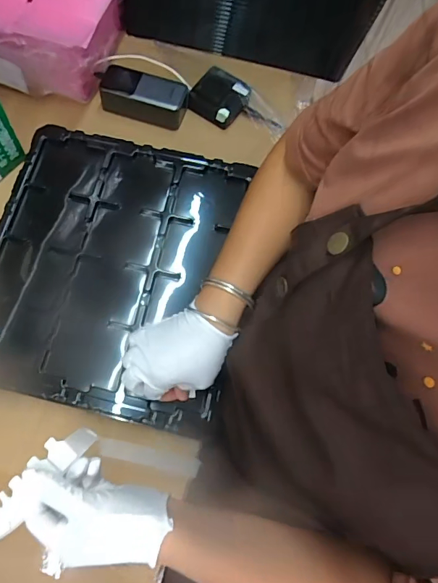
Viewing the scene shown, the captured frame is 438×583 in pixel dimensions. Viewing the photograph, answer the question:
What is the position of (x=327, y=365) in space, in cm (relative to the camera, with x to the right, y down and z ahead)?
(6.9, 5.0, 31.1)

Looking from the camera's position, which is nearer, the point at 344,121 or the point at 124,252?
the point at 344,121

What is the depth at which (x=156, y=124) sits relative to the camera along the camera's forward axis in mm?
642

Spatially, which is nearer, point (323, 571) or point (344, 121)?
point (344, 121)

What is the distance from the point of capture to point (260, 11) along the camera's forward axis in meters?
0.65

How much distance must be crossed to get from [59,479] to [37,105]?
0.57 metres

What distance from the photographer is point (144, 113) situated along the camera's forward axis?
0.63 metres

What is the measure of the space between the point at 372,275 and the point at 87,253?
1.215ft

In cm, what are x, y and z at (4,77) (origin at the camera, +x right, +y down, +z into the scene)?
(-34.4, -33.8, 58.4)

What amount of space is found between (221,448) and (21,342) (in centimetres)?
28.6

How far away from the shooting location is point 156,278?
54.1 centimetres

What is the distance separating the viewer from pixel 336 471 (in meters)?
0.32

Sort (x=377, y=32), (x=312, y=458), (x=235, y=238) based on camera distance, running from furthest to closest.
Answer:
(x=377, y=32) > (x=235, y=238) > (x=312, y=458)

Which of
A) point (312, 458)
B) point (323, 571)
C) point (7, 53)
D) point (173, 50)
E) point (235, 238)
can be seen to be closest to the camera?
point (312, 458)

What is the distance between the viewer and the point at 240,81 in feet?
2.15

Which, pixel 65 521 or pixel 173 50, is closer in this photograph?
pixel 65 521

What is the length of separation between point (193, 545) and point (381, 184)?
0.32 metres

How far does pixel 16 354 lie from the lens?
488mm

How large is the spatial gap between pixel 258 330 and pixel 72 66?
18.72 inches

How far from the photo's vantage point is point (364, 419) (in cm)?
29.2

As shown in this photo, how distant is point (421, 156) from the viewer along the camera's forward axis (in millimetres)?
271

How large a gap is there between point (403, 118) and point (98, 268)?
1.282ft

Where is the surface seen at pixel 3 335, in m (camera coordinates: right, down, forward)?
(-0.278, 0.054, 0.486)
